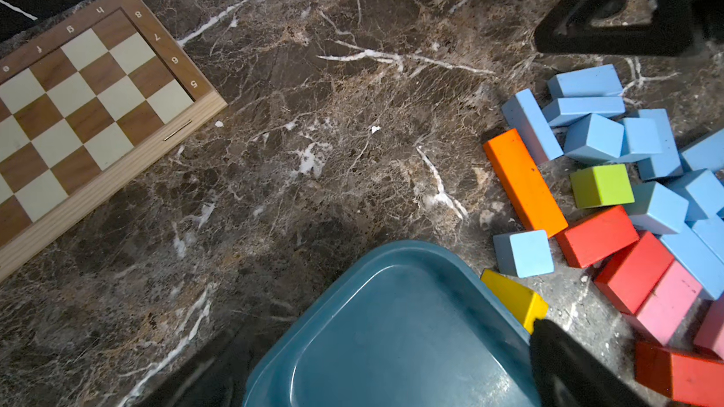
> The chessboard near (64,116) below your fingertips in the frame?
no
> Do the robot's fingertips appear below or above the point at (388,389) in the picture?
above
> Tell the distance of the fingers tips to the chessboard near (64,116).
282 mm
